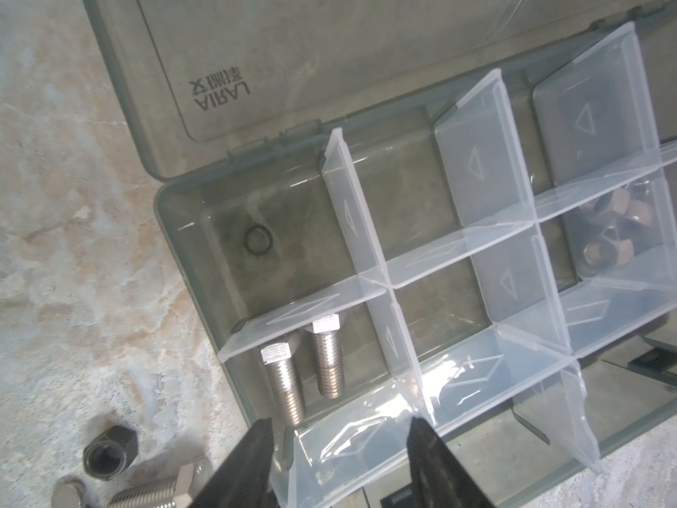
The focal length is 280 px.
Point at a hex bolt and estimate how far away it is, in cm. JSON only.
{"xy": [280, 352], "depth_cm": 14.4}
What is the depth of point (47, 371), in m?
0.149
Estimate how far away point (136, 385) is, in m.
0.157
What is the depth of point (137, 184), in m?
0.151
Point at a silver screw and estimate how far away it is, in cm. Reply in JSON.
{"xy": [325, 341], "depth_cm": 15.5}
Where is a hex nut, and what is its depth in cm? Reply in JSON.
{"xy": [111, 452], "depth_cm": 15.3}
